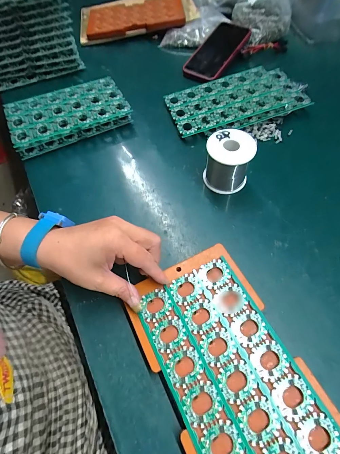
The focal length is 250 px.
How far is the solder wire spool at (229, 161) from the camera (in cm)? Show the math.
Endpoints: (230, 128), (229, 194)
True size ≈ 9.7 cm
Apparent size = √((230 - 229)² + (194 - 128)²) = 66 px
Distance = focal length × true size / apparent size = 250 × 9.7 / 66 = 36.7 cm
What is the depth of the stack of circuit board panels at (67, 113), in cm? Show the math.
Endpoints: (9, 136), (126, 100)
True size ≈ 22.1 cm
Apparent size = √((126 - 9)² + (136 - 100)²) = 122 px
Distance = focal length × true size / apparent size = 250 × 22.1 / 122 = 45.3 cm
